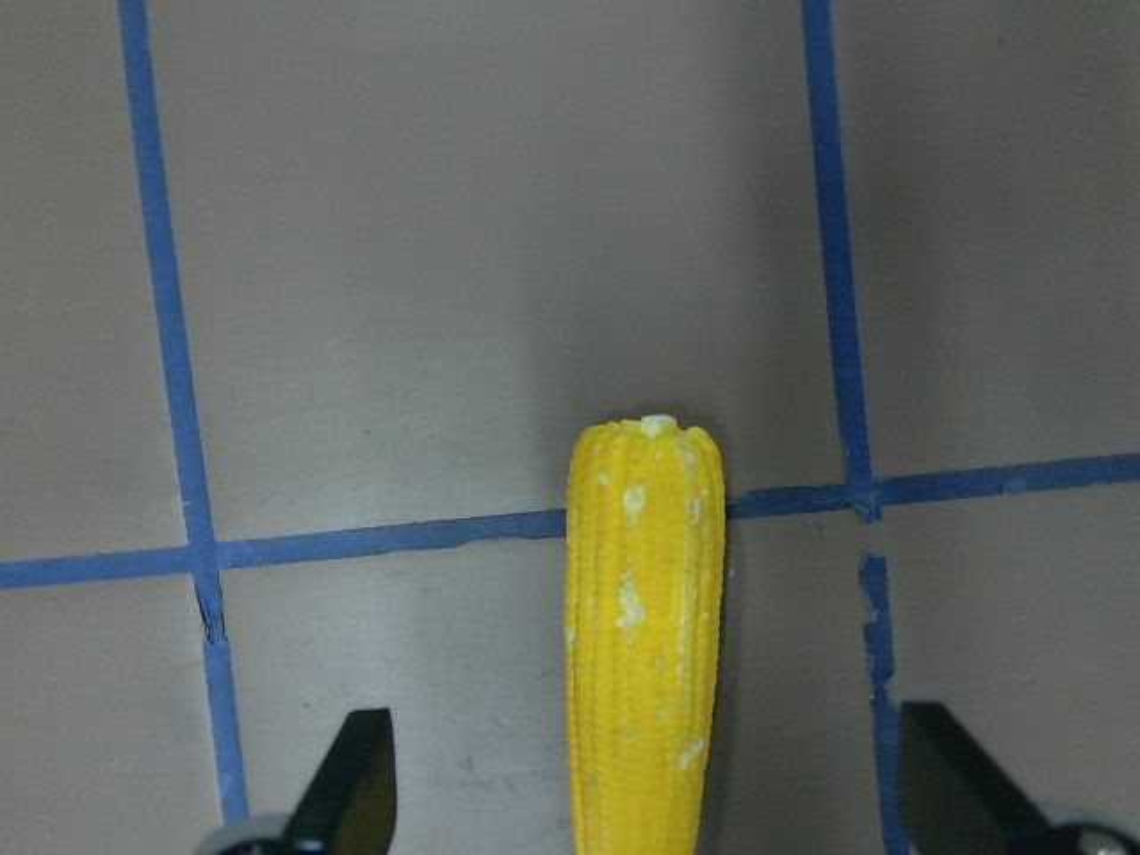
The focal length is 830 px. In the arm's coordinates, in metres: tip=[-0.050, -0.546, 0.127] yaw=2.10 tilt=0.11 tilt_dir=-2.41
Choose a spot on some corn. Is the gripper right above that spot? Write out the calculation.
Corn: at (647, 481)
Where the gripper would land: (625, 618)
Gap right in the picture ≈ 0.008 m
Gap up in the picture ≈ 0.042 m
Picture right, in the arm's axes = (cos(yaw), sin(yaw)) = (cos(2.10), sin(2.10)) = (-0.505, 0.863)
Picture up, in the arm's axes = (-sin(yaw), cos(yaw)) = (-0.863, -0.505)
Move = gap right * picture right + gap up * picture up = 0.008 * (-0.505, 0.863) + 0.042 * (-0.863, -0.505) = (-0.040, -0.014) m
Goal = tip + move = (-0.050, -0.546) + (-0.040, -0.014) = (-0.090, -0.560) m
Length of the move = sqrt((-0.040)^2 + (-0.014)^2) = 0.042 m
Lined up (within 0.02 m)? 0.042 >= 0.02, so no
